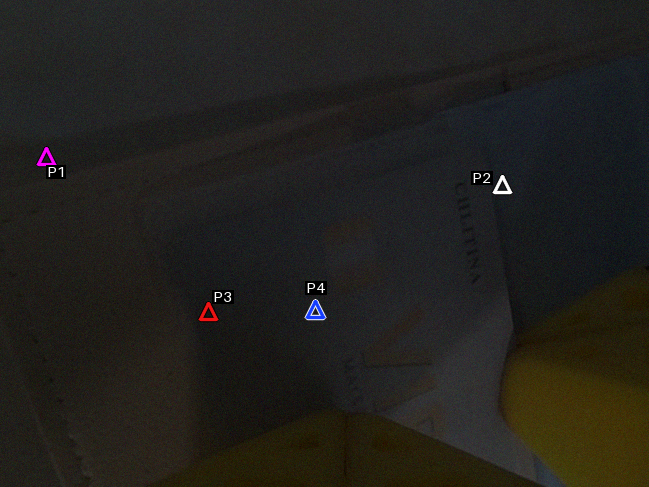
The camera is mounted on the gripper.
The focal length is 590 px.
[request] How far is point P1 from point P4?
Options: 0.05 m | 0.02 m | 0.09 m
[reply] 0.05 m
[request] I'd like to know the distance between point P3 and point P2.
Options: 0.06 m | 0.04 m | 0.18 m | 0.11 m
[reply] 0.06 m
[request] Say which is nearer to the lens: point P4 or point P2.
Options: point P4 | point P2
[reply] point P4
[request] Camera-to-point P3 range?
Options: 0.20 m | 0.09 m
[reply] 0.09 m
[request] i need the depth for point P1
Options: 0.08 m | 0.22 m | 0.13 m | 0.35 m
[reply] 0.08 m
